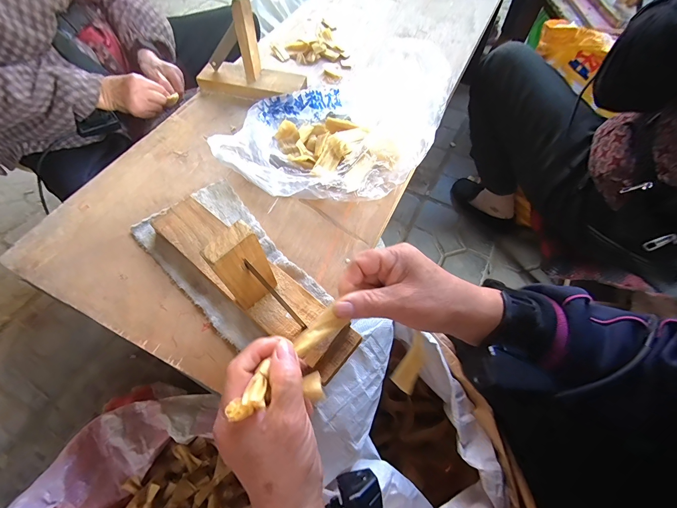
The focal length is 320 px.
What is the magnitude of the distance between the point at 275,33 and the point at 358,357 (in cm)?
64.6

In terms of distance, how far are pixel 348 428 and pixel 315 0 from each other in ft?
2.84

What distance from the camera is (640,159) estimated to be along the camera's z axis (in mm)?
468

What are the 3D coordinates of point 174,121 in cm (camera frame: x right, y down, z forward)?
(-26.2, -21.2, 50.7)

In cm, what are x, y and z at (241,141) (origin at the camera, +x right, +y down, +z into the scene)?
(-12.7, -14.6, 41.5)

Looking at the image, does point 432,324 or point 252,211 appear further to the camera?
point 252,211

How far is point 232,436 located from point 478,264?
83.2cm

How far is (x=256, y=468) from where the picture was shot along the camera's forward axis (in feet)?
0.69

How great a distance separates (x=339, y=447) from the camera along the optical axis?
1.237 ft

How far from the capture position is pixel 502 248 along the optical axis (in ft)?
3.09

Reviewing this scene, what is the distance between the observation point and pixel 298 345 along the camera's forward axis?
0.26 metres

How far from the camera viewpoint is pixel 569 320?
0.27 metres

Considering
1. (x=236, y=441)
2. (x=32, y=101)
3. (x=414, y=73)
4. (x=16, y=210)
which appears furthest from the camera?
(x=16, y=210)

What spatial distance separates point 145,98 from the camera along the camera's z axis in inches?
22.55

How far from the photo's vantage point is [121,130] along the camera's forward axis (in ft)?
2.10

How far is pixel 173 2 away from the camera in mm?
1584

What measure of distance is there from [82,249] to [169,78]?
1.352 feet

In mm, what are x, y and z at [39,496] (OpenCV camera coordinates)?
(-349, 283, 371)

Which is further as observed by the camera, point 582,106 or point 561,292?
point 582,106

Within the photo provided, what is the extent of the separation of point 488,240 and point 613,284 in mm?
360

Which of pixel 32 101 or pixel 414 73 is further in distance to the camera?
pixel 32 101

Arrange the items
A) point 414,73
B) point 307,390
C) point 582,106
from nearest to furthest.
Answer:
point 307,390 → point 414,73 → point 582,106

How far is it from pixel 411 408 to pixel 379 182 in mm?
392
